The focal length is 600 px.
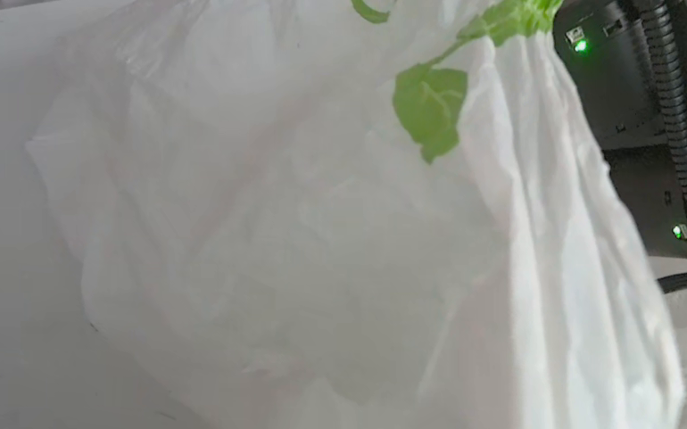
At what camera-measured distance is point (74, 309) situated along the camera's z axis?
36.9 cm

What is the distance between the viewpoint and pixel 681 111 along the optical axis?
0.158 metres

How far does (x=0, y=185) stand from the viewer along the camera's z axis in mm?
407

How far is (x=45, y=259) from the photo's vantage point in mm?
384

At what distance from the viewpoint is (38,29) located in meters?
0.467

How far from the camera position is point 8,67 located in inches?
17.62

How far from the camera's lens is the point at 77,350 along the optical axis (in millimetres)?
357

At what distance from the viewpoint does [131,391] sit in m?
0.347

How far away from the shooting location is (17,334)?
0.359 meters
